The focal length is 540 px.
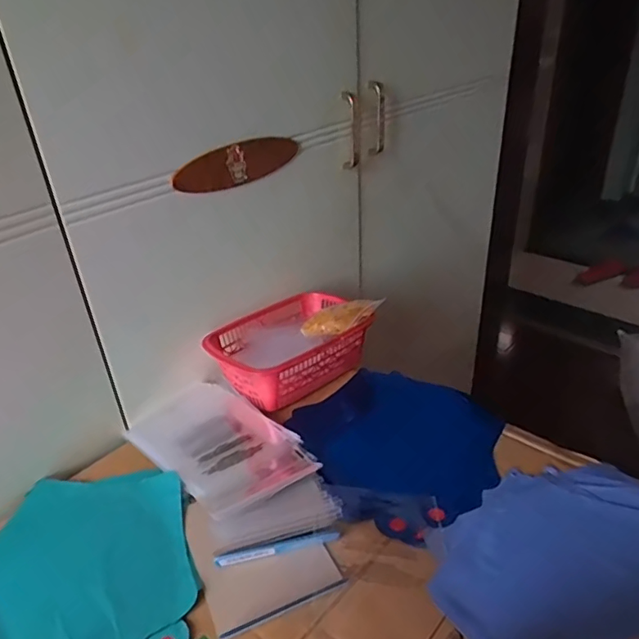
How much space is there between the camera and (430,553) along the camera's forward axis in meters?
0.485

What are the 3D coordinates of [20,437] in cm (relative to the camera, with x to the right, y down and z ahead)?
(-35.8, 14.1, 62.4)

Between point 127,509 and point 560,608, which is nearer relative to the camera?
point 560,608

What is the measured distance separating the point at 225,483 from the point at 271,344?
0.250 m

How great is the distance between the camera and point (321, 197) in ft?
2.806

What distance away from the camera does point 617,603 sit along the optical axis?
0.457m

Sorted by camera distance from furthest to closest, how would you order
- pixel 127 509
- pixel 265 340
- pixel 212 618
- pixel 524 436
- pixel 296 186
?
1. pixel 296 186
2. pixel 265 340
3. pixel 524 436
4. pixel 127 509
5. pixel 212 618

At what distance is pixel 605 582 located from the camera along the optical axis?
0.473 m

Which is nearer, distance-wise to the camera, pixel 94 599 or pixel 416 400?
pixel 94 599

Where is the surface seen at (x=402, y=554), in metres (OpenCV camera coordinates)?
(0.074, 0.209, 0.475)

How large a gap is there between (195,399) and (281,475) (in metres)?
0.206

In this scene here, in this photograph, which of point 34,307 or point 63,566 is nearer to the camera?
point 63,566

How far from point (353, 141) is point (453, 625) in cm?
62.3

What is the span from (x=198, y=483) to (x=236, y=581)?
121mm

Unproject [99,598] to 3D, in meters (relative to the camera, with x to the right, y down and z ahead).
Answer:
(-0.196, 0.248, 0.460)

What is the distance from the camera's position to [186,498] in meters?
0.550

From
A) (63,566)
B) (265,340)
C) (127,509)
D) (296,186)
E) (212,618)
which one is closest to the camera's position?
(212,618)

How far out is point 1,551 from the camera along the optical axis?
51.1 cm

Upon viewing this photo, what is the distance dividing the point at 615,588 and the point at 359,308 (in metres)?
0.422

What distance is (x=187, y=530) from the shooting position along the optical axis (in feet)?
1.710

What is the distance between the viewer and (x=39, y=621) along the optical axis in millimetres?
443

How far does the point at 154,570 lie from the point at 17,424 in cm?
27.4

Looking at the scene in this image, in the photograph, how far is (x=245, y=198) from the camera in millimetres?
850
